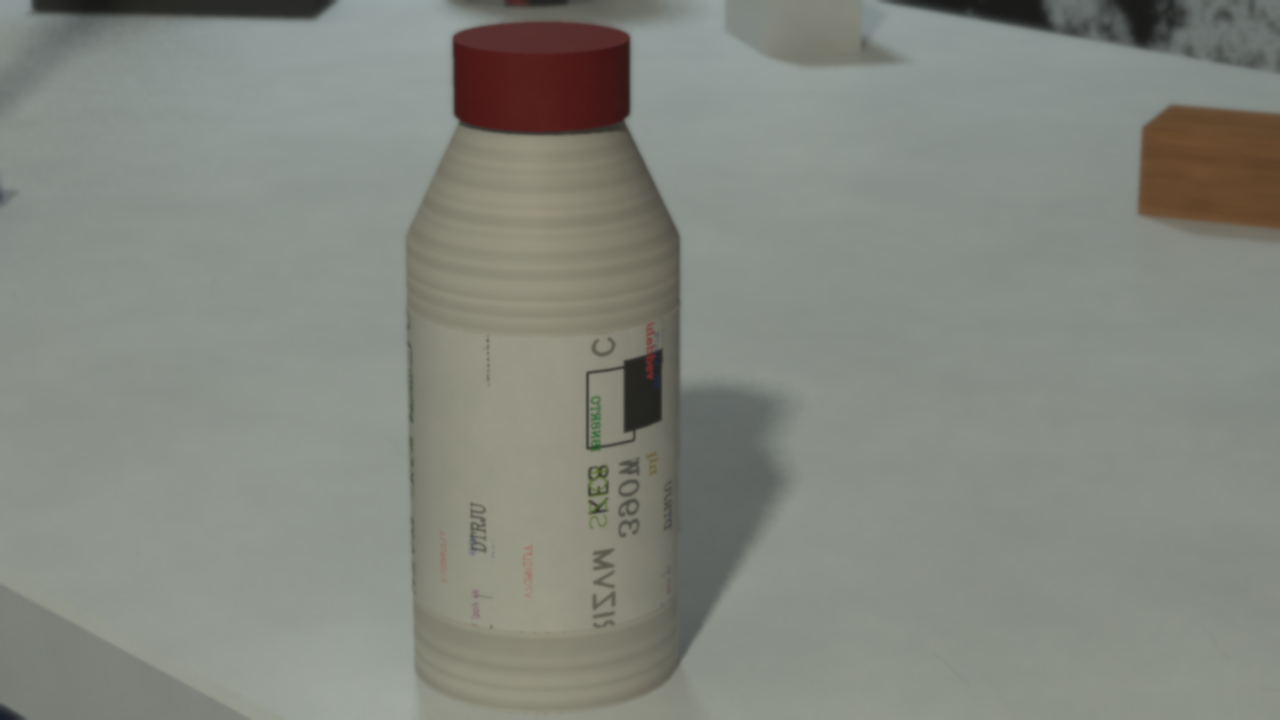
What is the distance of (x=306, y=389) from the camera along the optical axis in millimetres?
678

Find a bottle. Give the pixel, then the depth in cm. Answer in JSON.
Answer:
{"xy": [543, 384], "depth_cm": 48.3}

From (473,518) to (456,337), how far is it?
0.031 metres

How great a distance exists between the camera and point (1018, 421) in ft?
2.154

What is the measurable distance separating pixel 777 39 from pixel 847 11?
0.028m

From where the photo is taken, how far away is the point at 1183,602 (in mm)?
551

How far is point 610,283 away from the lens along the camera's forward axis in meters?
0.482

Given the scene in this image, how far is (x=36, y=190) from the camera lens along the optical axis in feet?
2.845

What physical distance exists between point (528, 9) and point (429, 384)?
68.7cm

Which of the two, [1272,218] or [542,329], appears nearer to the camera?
[542,329]

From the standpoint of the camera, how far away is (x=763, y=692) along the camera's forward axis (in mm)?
510

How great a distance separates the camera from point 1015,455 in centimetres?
63.4

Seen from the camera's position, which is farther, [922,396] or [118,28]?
[118,28]

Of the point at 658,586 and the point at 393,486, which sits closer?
the point at 658,586

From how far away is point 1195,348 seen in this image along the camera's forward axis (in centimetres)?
71.2

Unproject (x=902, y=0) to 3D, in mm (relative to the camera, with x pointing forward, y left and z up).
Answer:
(1591, -143, 195)

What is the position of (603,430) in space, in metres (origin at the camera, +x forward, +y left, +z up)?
(0.488, 0.006, -0.012)

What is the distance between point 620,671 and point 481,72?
10.6 cm
